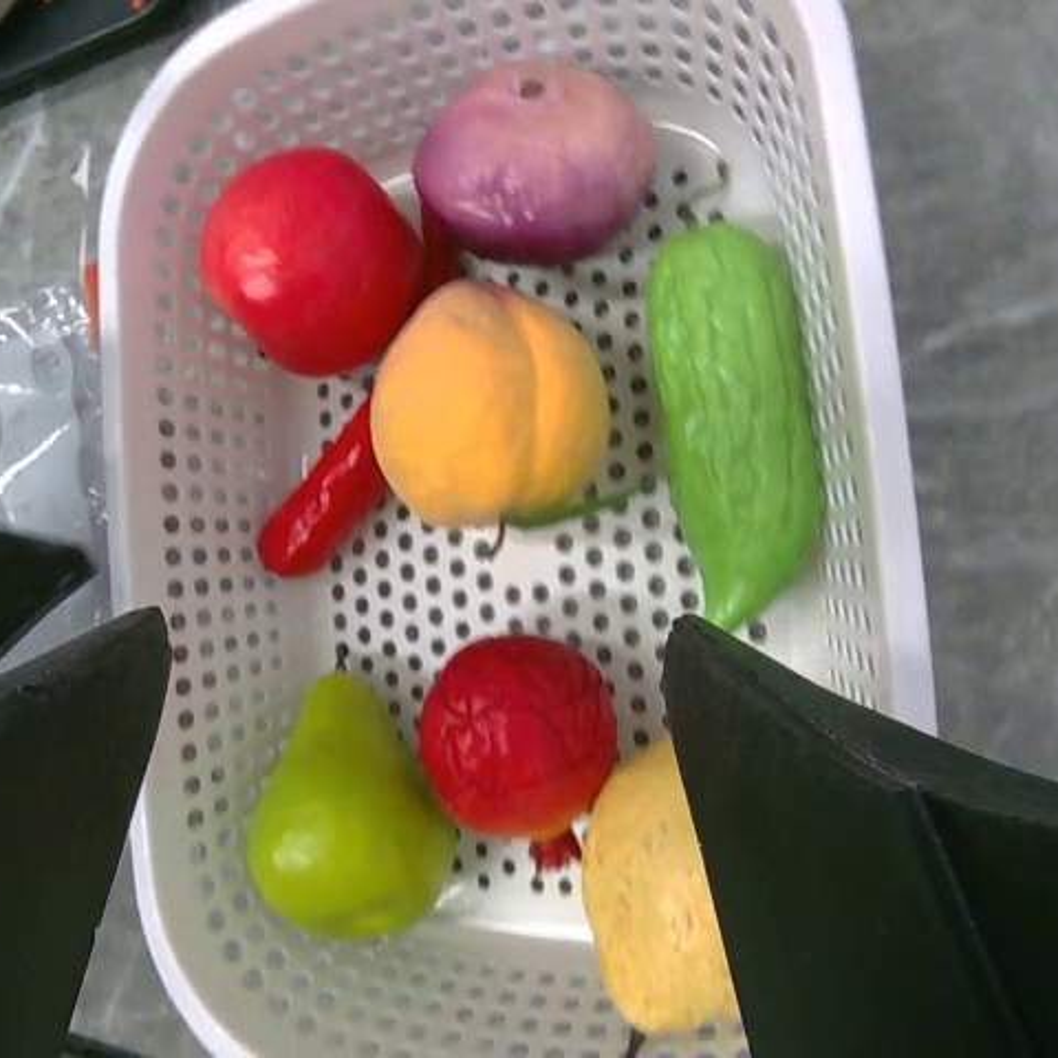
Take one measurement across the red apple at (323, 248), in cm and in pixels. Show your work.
Real span ≈ 6.5 cm
Endpoints: (242, 326), (385, 191)
Apparent span = √((385 − 242)² + (326 − 191)²) = 197 px
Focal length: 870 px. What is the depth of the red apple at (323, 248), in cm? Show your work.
Depth = focal length × real span ÷ apparent span = 870 × 6.5 ÷ 197 = 28.7 cm
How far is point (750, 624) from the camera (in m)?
0.29
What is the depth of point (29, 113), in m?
0.43
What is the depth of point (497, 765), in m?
0.26
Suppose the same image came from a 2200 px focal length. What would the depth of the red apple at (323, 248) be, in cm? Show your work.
Depth = focal length × real span ÷ apparent span = 2200 × 6.5 ÷ 197 = 72.6 cm
